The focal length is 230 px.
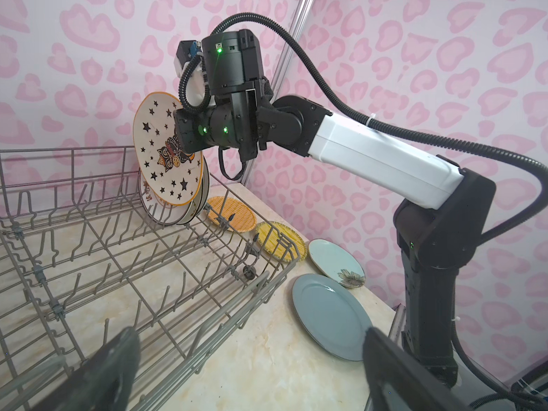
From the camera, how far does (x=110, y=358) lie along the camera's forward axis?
71 millimetres

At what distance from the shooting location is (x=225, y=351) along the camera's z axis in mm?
425

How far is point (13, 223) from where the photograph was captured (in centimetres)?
40.2

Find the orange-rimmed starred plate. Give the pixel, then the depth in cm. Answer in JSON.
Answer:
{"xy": [158, 152], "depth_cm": 49.6}

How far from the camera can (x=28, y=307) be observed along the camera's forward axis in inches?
12.69

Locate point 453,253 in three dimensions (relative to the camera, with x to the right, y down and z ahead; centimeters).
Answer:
(22.8, 5.8, 32.8)

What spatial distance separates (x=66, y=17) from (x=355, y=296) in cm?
90.6

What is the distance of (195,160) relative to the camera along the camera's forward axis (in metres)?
0.453

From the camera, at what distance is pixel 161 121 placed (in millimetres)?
466

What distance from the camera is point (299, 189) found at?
3.084 ft

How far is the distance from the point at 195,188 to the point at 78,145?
30.9 centimetres

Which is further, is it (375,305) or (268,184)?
(268,184)

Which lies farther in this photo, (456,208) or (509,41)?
(509,41)

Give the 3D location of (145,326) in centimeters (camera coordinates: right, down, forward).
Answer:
(-22.6, 19.9, 38.8)

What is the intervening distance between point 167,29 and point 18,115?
353mm

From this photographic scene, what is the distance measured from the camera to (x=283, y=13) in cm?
77.2

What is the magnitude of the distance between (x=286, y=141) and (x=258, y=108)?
0.165ft

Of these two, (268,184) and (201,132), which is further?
(268,184)
